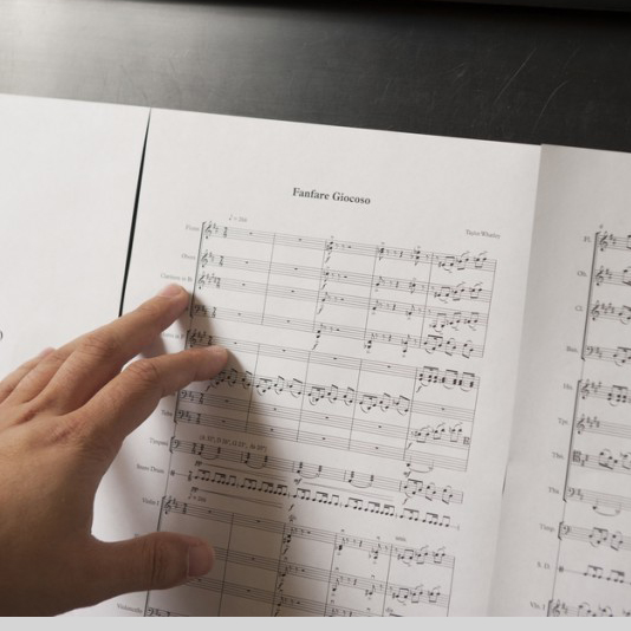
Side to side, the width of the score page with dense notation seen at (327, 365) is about 0.21 meters.
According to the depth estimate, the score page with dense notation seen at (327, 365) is 0.45 meters from the camera.
